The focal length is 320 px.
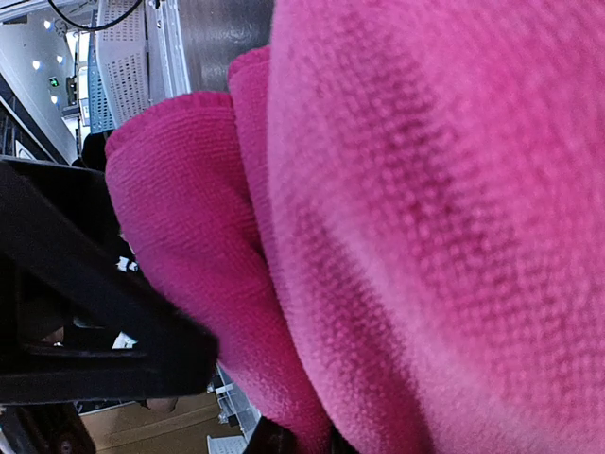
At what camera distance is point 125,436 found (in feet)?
5.46

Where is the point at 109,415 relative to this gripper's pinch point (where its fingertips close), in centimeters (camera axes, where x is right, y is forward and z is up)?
(-147.9, 168.9, -136.6)

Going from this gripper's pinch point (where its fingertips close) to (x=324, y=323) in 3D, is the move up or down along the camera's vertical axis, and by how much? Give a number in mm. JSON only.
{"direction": "up", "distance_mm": 36}

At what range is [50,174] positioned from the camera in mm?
85

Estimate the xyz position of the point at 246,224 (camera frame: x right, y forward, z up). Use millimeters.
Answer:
(-13, 68, 0)

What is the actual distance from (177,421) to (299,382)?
2578 millimetres

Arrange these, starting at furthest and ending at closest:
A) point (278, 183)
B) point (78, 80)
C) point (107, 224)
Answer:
point (78, 80) > point (107, 224) > point (278, 183)

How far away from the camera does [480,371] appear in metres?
0.05

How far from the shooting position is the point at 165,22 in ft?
0.90

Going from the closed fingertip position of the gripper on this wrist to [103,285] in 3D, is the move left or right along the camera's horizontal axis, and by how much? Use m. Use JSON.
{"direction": "left", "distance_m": 0.044}

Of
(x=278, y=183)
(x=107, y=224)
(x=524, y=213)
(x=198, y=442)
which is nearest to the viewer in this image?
(x=524, y=213)

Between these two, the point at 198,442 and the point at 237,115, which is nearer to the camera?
the point at 237,115

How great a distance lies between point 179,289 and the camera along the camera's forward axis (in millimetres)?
65

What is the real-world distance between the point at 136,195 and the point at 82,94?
408.3 cm

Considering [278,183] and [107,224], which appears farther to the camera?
[107,224]

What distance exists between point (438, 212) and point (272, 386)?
0.05 m

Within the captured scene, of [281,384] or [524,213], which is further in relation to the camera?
[281,384]

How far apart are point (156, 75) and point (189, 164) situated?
1.724ft

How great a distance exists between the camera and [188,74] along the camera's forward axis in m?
0.21

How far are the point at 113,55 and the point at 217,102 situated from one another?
2.145ft

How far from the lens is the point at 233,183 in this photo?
0.07 metres

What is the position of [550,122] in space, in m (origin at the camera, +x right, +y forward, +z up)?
(0.034, 0.034, 0.014)

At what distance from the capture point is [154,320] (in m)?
0.06

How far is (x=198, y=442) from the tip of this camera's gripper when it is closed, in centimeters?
243.4

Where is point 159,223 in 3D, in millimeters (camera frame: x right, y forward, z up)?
(-32, 64, 0)

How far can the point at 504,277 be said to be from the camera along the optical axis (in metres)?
0.04

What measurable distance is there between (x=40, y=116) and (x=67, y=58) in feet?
2.60
